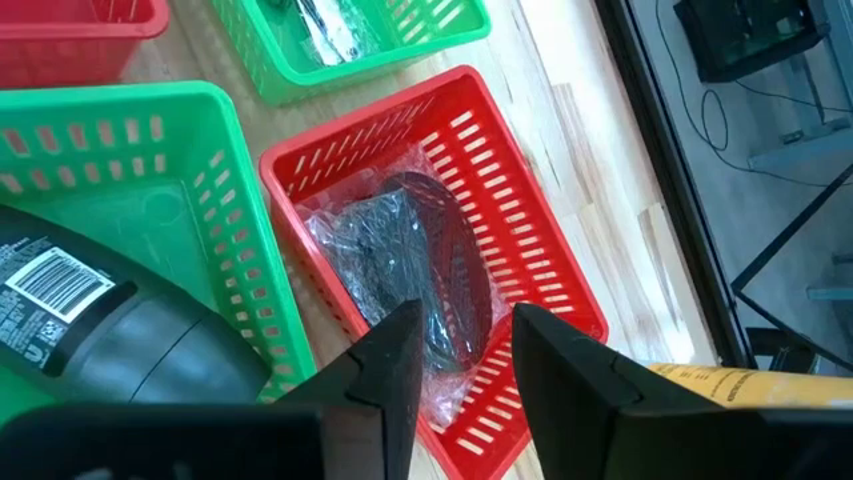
Lateral offset direction of the grey bottle seen at column 93, row 334 relative to the TCP: left or right? Format: JSON

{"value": "left"}

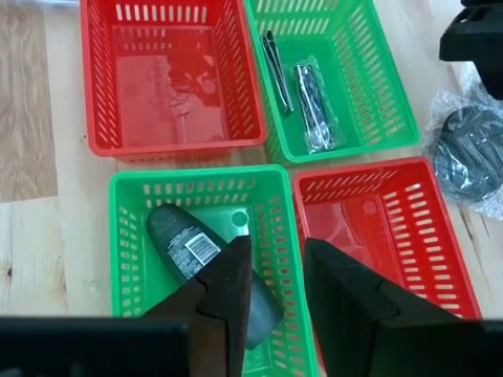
Lateral offset direction of the dark bottle seen at column 184, row 246 relative to the TCP: left or right? Format: JSON

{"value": "left"}

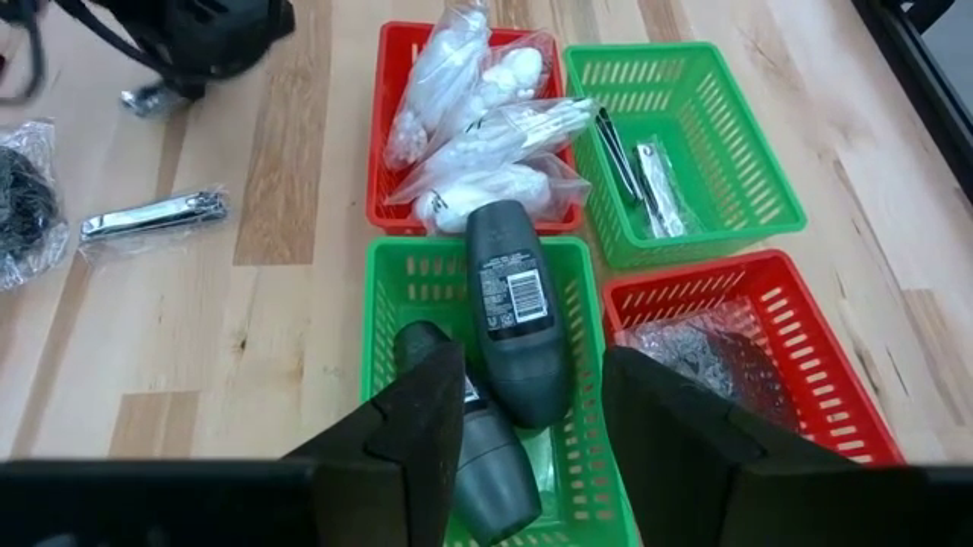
Lateral offset direction of the green basket seen at column 578, row 456 relative to the TCP: left or right? Format: JSON

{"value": "right"}

